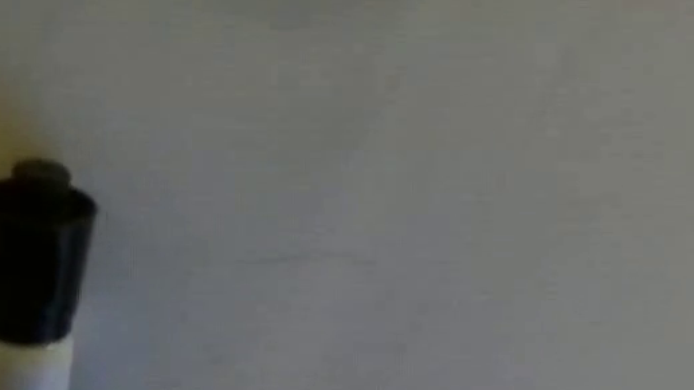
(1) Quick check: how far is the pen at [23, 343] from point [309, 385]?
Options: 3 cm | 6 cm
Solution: 6 cm
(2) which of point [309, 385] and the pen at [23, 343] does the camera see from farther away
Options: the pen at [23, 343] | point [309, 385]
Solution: point [309, 385]
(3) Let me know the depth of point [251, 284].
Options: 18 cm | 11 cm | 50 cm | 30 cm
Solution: 18 cm
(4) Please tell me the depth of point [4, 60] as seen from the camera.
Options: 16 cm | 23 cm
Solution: 16 cm
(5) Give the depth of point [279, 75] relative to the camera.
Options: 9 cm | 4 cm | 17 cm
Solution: 17 cm
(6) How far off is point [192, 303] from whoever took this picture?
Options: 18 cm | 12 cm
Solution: 18 cm
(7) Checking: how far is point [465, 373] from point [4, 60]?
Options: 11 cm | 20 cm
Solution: 11 cm
